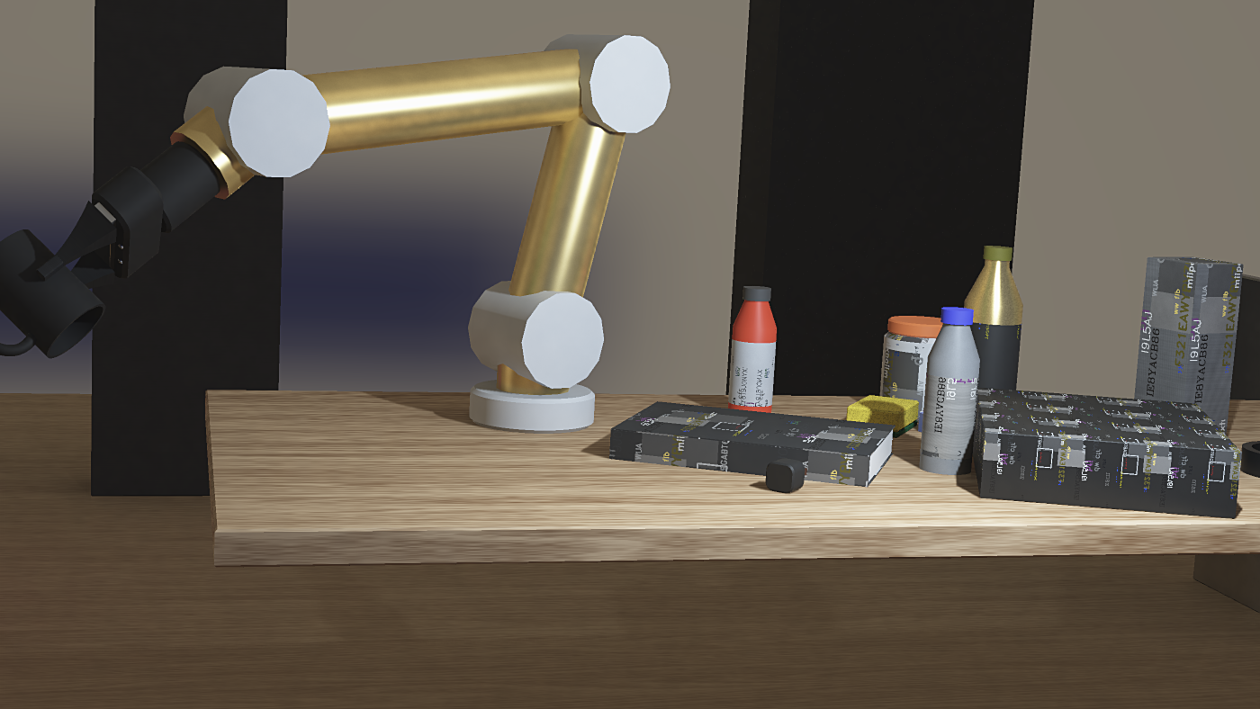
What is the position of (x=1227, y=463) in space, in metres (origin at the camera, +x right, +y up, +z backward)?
(0.522, -0.096, -1.601)

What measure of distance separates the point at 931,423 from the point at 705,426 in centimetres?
21.5

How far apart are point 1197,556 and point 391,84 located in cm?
308.4

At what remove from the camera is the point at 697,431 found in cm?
172.9

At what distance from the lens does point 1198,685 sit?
3.514 metres

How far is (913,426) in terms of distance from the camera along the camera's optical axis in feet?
6.452

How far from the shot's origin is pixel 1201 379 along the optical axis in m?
1.920

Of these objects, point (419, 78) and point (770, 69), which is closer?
point (419, 78)

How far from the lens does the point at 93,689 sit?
124.85 inches

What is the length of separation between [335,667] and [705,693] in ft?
2.228

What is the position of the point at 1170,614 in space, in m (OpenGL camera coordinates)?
(1.181, -0.567, -3.998)

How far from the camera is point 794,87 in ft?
15.235

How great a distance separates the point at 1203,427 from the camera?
67.22 inches

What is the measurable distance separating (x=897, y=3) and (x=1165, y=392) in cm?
289.8

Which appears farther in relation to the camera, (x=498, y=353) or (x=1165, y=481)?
(x=498, y=353)

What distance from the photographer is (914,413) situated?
6.443 feet

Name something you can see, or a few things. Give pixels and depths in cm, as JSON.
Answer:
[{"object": "plug", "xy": [785, 475], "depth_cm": 161.3}, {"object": "sponge", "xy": [886, 412], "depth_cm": 190.4}]

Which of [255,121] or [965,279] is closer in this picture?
[255,121]
